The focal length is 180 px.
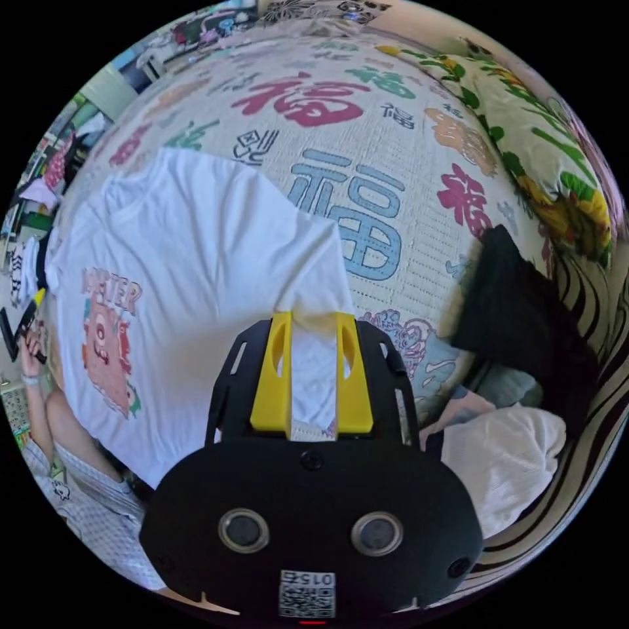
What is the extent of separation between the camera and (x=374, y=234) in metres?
0.17

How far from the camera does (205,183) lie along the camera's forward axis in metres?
0.16

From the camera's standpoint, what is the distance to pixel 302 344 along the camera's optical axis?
174 millimetres

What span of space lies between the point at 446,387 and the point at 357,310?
15.8 cm

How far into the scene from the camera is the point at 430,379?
186 mm

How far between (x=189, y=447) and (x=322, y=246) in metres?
0.30

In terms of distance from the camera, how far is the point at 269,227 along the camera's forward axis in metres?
0.17

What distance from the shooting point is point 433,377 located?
186 mm

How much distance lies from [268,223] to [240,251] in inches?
1.56

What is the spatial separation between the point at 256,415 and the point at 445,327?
0.693 feet

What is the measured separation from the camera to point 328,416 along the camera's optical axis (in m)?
0.18

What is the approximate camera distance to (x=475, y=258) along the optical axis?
17.8cm

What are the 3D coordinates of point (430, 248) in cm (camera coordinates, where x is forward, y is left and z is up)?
(17.4, -12.9, 7.9)

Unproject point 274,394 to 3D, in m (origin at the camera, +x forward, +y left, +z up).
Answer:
(0.068, 0.016, -0.030)

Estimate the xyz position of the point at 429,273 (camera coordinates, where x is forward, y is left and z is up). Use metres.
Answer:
(0.176, -0.125, 0.050)

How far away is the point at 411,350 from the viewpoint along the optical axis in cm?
18.1

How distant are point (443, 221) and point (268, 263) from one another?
21.0 centimetres

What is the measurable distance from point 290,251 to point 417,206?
0.16 m
